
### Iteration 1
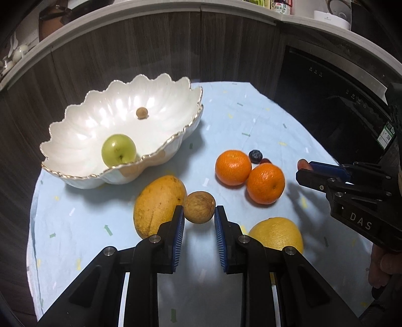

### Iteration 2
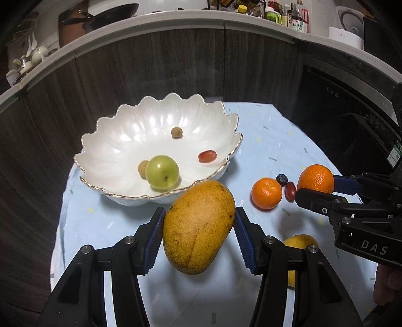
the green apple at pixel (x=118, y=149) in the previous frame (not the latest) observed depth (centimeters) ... 17
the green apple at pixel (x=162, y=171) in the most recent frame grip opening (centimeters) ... 5
